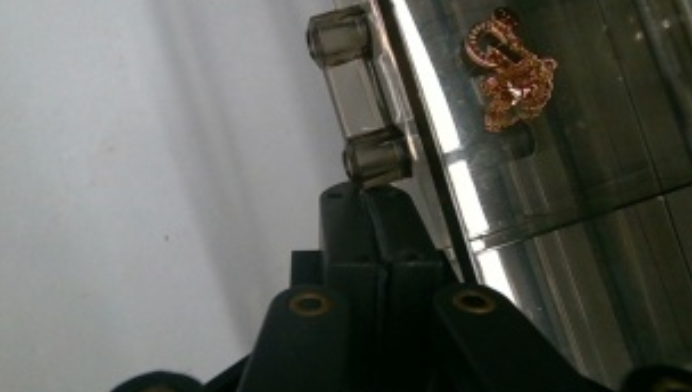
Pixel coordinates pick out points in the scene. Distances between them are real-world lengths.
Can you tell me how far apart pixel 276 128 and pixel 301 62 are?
0.027 meters

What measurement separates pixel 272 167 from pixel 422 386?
0.374 feet

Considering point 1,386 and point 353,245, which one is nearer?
point 353,245

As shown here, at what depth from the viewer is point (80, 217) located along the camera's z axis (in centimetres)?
16.7

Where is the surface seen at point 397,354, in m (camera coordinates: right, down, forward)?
(0.008, 0.026, 0.082)

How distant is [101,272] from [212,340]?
45mm

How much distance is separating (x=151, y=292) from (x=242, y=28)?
0.334 ft

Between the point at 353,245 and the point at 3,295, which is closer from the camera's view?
the point at 353,245

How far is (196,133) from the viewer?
17.7 cm

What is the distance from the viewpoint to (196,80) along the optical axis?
0.584 feet

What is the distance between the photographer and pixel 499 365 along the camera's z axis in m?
0.062

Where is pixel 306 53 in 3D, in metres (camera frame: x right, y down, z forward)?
(-0.015, -0.054, 0.186)

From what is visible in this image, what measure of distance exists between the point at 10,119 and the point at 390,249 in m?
0.153

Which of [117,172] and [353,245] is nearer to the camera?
[353,245]

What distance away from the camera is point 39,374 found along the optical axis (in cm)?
16.2

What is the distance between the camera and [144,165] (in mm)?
173

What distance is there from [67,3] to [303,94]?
0.301 ft

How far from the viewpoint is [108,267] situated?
0.168 metres

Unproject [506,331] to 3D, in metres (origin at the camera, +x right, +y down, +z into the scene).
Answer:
(0.022, 0.018, 0.069)

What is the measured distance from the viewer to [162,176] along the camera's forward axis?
0.569ft

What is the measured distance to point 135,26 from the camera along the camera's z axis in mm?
176
